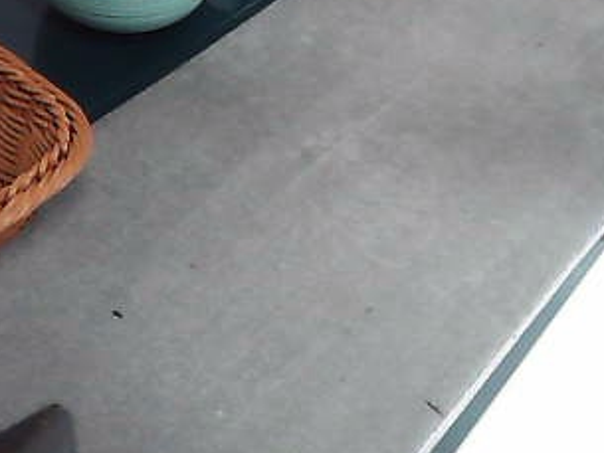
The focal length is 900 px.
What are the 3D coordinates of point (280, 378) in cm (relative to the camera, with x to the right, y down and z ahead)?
(-1.0, 7.3, 43.4)

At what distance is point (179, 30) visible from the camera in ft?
1.820

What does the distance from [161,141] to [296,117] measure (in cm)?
7.7

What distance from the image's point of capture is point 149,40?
0.548 m

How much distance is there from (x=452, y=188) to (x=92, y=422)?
0.744ft

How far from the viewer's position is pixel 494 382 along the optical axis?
0.445 metres

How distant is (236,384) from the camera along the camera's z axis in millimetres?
430

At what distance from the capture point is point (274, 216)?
486mm

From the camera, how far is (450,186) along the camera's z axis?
1.664 ft

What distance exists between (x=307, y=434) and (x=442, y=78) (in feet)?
0.813

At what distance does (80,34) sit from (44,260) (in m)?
0.156

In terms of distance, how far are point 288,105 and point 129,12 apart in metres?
0.101

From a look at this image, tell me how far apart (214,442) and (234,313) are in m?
0.066

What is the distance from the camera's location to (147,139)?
0.509m

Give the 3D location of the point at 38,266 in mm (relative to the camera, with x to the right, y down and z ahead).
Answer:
(-127, 19, 458)

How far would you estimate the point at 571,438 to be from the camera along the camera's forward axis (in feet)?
1.399

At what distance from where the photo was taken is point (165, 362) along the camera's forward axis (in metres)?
0.434

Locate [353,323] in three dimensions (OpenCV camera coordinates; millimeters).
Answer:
(26, 49, 453)

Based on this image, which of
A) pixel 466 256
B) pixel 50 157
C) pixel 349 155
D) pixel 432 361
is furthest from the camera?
pixel 349 155

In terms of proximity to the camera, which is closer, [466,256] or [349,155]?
[466,256]

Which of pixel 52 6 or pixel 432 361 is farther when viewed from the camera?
pixel 52 6

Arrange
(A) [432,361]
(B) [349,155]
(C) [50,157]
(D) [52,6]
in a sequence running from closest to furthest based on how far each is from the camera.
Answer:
(C) [50,157]
(A) [432,361]
(B) [349,155]
(D) [52,6]

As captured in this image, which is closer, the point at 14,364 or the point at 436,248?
the point at 14,364
